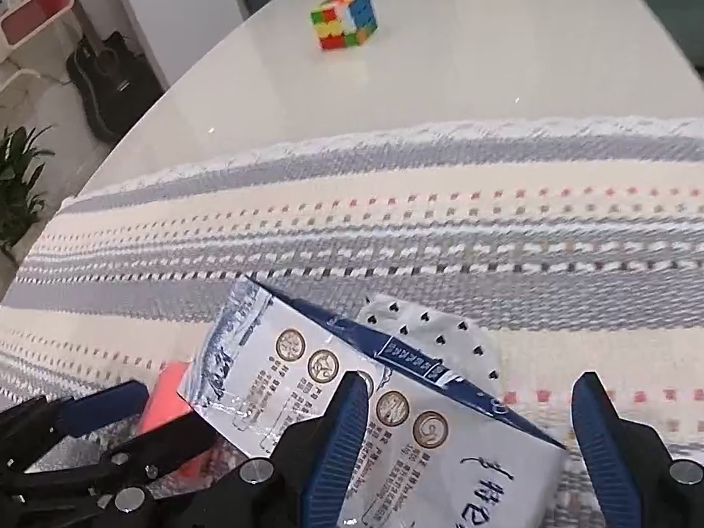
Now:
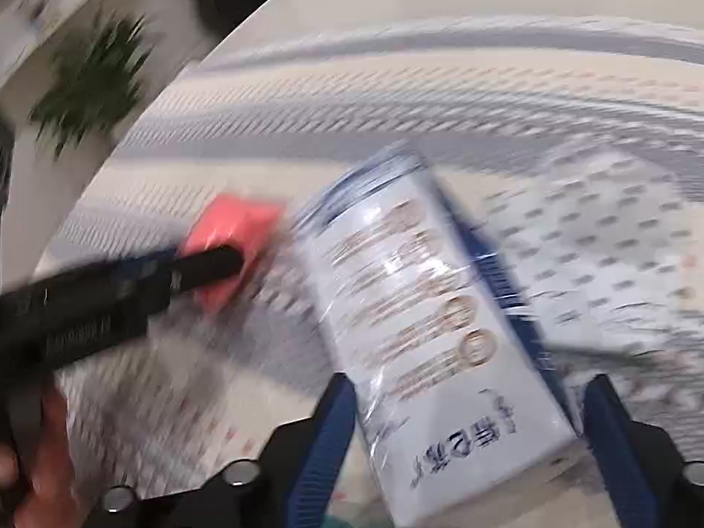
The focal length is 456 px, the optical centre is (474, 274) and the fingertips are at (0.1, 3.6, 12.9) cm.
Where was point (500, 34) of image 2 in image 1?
[333, 159]
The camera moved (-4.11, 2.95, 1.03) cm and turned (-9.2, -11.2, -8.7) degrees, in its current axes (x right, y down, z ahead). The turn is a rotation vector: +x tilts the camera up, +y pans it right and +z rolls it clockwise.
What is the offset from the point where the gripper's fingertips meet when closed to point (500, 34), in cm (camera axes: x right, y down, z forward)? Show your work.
In image 1: (333, 159)
Lens distortion: too large to triangulate
Depth ≈ 28.9 cm
Right of the camera ≈ 1.9 cm
Down from the camera ≈ -17.0 cm
From the fingertips = (right, down, depth) - fingertips = (1.9, -17.0, 28.9) - (0.1, 3.6, 12.9) = (1.8, -20.6, 16.0) cm
Between the fingers? no
